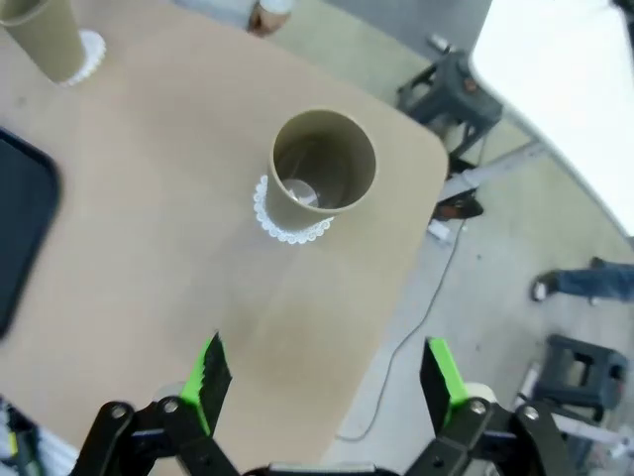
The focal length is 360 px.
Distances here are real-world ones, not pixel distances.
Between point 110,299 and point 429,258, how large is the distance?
1301mm

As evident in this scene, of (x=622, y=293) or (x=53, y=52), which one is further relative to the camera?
(x=622, y=293)

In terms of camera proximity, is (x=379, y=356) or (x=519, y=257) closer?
(x=379, y=356)

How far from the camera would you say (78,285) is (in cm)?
34.8

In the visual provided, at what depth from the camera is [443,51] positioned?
1652 millimetres

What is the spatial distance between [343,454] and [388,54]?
182.0 cm

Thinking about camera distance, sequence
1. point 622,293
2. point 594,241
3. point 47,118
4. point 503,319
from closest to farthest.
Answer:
point 47,118 → point 622,293 → point 503,319 → point 594,241

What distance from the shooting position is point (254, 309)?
395 millimetres

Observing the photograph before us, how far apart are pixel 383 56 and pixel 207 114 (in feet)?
4.75

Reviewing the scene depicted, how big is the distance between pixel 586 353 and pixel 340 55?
181.5cm

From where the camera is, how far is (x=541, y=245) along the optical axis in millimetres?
1631

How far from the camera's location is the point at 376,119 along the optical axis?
1.514 ft

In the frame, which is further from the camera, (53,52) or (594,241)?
(594,241)

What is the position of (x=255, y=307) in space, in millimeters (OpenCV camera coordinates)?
(-77, 67, 396)

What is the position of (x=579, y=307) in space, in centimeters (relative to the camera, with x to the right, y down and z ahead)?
(145.0, 33.8, 166.4)

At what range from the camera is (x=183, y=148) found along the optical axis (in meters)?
0.40

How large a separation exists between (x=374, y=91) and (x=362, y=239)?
51.04 inches

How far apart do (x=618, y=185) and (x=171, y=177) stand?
0.87 meters

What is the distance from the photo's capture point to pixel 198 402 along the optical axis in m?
0.10

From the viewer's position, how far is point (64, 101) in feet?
1.18

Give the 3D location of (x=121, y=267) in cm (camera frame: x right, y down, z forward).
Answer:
(-22.9, 2.1, 36.4)

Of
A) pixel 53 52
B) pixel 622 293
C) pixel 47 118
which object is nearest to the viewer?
pixel 53 52

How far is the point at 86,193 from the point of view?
14.18 inches
